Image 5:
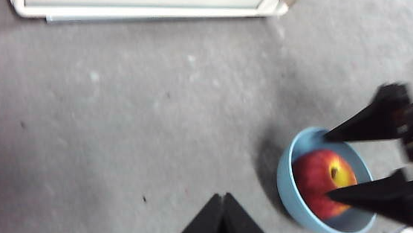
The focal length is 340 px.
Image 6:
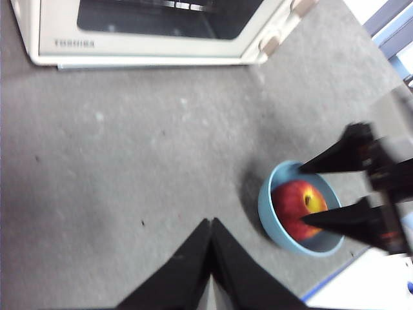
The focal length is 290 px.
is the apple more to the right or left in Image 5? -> Right
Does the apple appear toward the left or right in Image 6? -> Right
